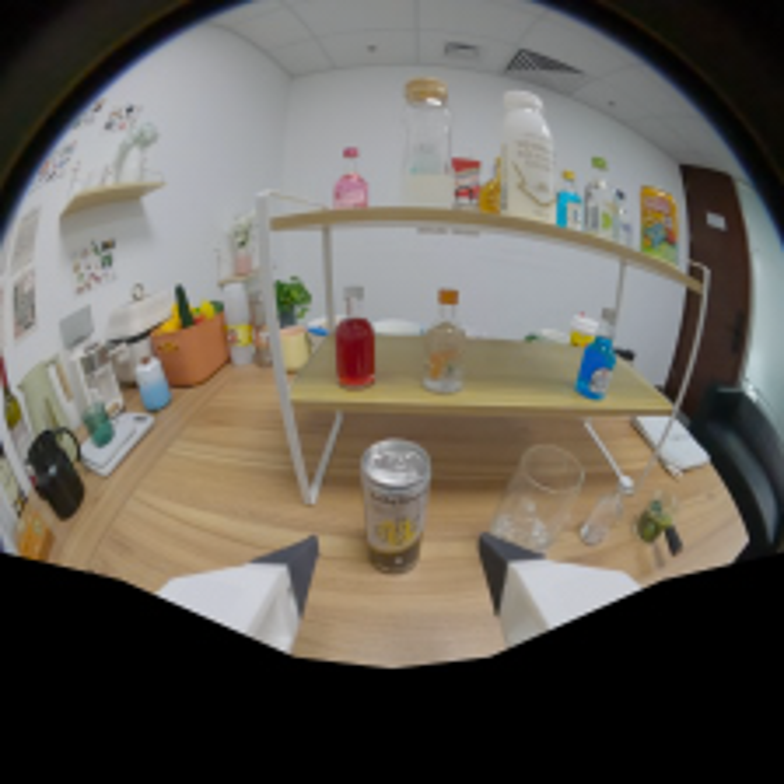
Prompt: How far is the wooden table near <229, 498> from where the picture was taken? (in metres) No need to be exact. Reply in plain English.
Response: The z-distance from the camera to the wooden table near <229, 498> is 0.36 meters.

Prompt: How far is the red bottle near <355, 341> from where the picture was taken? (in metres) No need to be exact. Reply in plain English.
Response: The z-distance from the camera to the red bottle near <355, 341> is 0.28 meters.

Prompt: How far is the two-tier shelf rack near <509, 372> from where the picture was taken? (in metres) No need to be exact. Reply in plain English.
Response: The z-distance from the camera to the two-tier shelf rack near <509, 372> is 0.34 meters.

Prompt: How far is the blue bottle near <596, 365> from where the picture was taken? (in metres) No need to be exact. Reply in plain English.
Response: The z-distance from the camera to the blue bottle near <596, 365> is 0.27 meters.

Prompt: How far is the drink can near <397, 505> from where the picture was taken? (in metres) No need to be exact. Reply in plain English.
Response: The z-distance from the camera to the drink can near <397, 505> is 0.22 meters.

